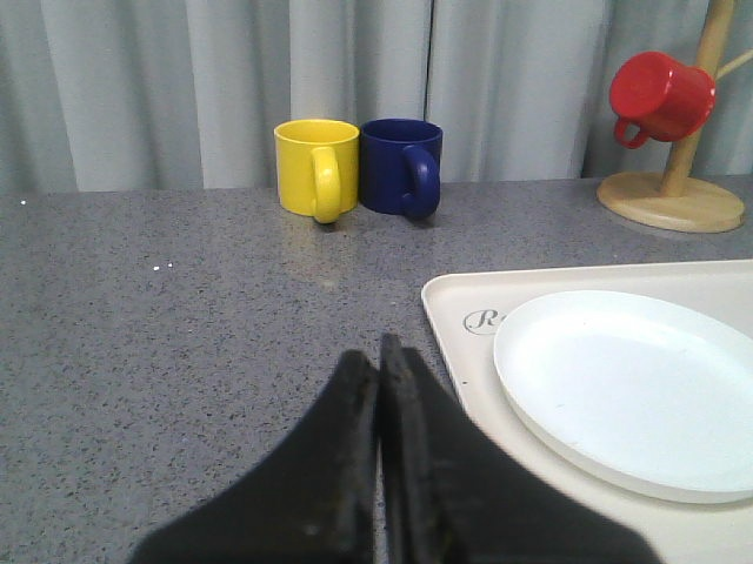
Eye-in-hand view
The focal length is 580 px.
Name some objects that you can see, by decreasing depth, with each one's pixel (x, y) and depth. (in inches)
1. wooden mug holder: [671, 199]; 25.1 in
2. dark blue mug: [399, 159]; 22.8 in
3. yellow mug: [318, 159]; 22.2 in
4. red mug: [658, 96]; 20.7 in
5. beige tray: [464, 311]; 17.8 in
6. white plate: [648, 396]; 14.5 in

